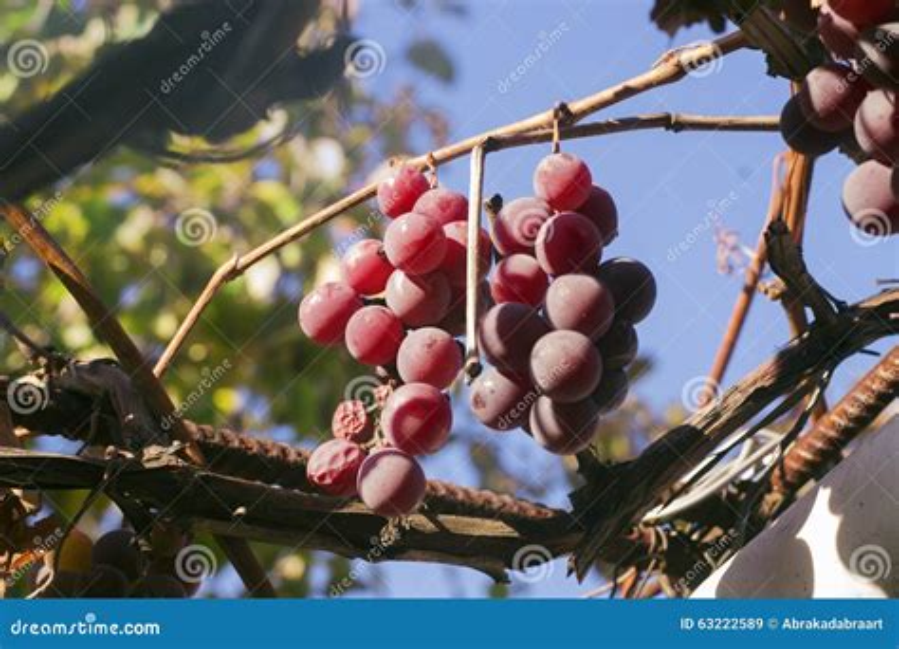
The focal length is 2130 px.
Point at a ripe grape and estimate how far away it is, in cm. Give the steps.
Position in the image: (511, 336)
Edge pixels: (503, 370), (518, 304)
Span in pixels = sqrt((518 - 503)^2 + (370 - 304)^2) = 68 px
Physical span: about 2.2 cm
Depth = focal length * physical span / span in pixels = 2130 * 2.2 / 68 = 68.9 cm
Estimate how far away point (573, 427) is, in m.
0.689
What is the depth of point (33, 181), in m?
0.759
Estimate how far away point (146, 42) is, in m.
0.793
